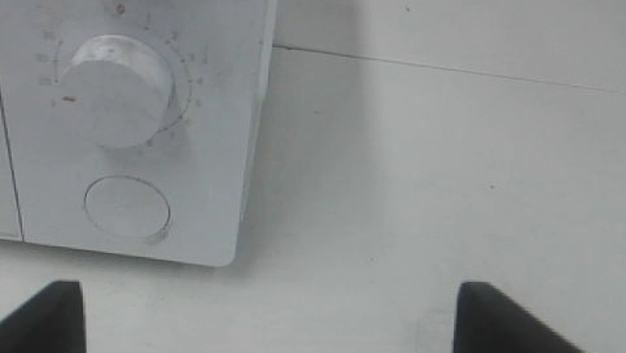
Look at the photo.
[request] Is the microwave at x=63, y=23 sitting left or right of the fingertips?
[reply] left
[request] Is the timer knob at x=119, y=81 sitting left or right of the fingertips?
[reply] left
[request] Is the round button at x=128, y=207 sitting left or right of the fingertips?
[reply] left
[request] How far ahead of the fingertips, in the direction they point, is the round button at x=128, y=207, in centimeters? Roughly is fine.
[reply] 15 centimeters
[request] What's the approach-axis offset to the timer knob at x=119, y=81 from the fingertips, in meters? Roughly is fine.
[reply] 0.11 meters
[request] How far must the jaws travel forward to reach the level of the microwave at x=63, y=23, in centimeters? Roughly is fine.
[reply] 13 centimeters
